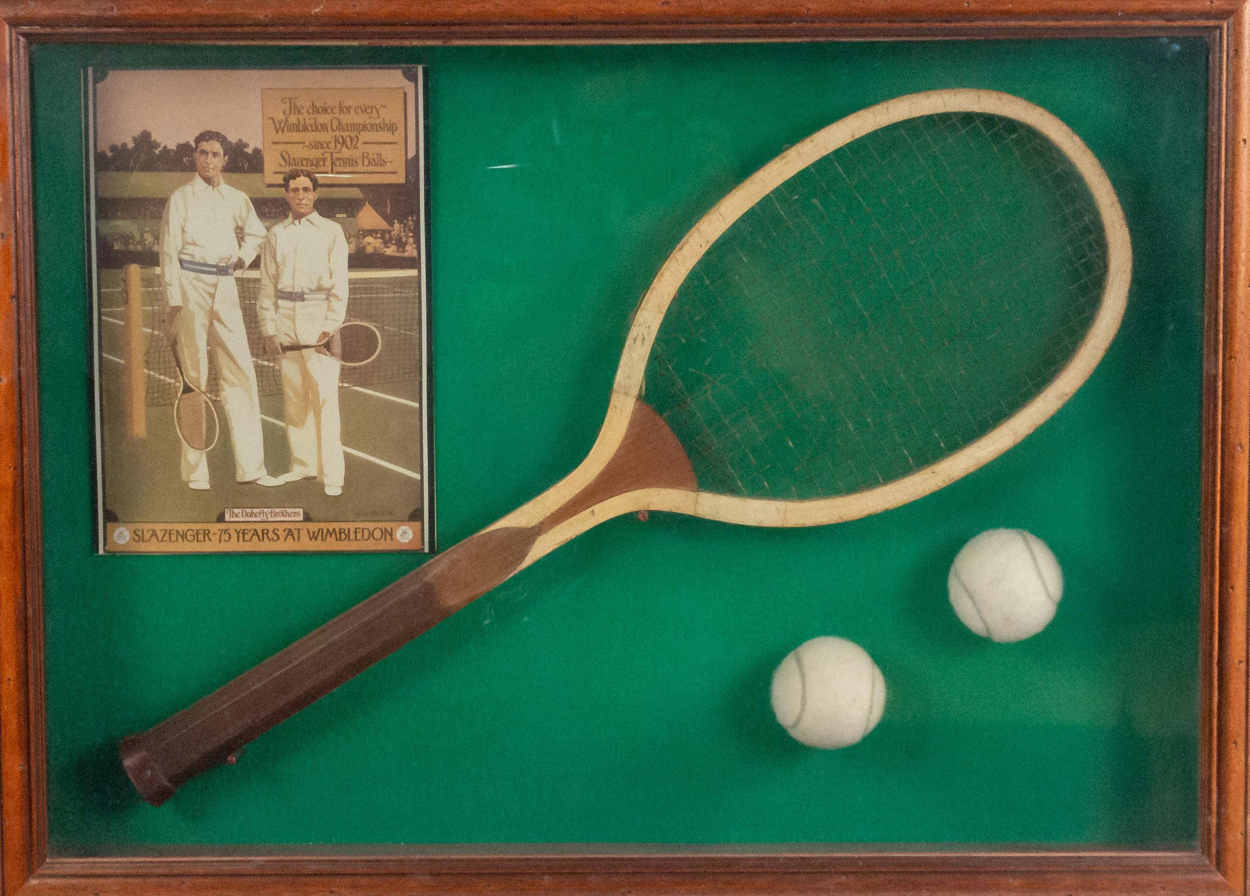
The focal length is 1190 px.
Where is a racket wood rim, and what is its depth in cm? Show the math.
Location: (918, 478)
Endpoints: (488, 527), (1108, 177)
Size in the image = sqrt((1108 - 488)^2 + (527 - 177)^2) = 712 px
Real size: about 41.5 cm
Distance from the camera = focal length * real size / size in the image = 1190 * 41.5 / 712 = 69.4 cm
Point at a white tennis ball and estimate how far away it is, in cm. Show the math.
Location: (828, 692)
Endpoints: (773, 681), (884, 705)
Size in the image = sqrt((884 - 773)^2 + (705 - 681)^2) = 114 px
Real size: about 6.7 cm
Distance from the camera = focal length * real size / size in the image = 1190 * 6.7 / 114 = 69.9 cm
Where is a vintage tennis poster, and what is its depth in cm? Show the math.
Location: (259, 311)
Endpoints: (255, 71), (266, 548)
Size in the image = sqrt((266 - 255)^2 + (548 - 71)^2) = 477 px
Real size: about 28.0 cm
Distance from the camera = focal length * real size / size in the image = 1190 * 28.0 / 477 = 69.9 cm
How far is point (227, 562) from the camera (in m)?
0.714
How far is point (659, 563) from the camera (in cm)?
72.2
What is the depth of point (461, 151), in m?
0.702
